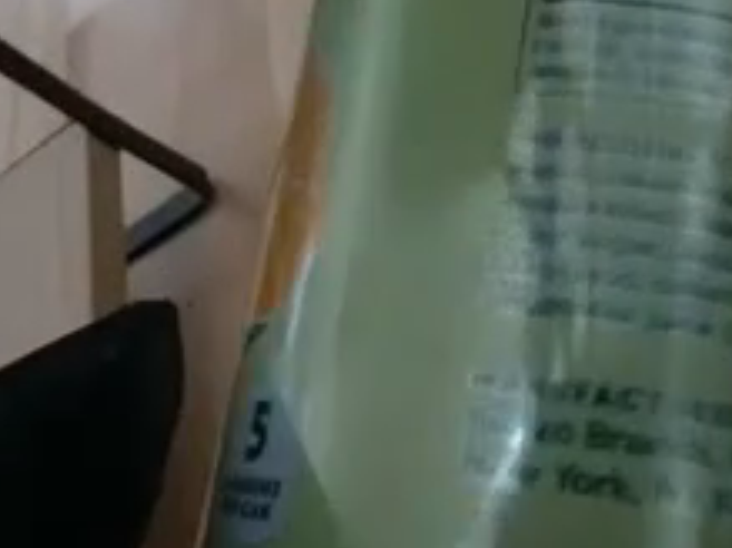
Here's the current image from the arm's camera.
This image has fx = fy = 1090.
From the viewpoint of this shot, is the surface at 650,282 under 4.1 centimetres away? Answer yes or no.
no
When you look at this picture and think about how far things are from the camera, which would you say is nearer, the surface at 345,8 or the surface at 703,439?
In this photo, of the surface at 345,8 and the surface at 703,439, the one closer to the camera is the surface at 703,439.
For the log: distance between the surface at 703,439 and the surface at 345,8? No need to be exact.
Taking depth into account, the surface at 703,439 and the surface at 345,8 are 5 centimetres apart.
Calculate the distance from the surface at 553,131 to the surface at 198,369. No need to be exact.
The surface at 553,131 and the surface at 198,369 are 22 centimetres apart.
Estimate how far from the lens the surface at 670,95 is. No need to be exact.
Along the camera's viewing axis, the surface at 670,95 is 8 centimetres out.
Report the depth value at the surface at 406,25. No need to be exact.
The distance from the camera to the surface at 406,25 is 9 centimetres.
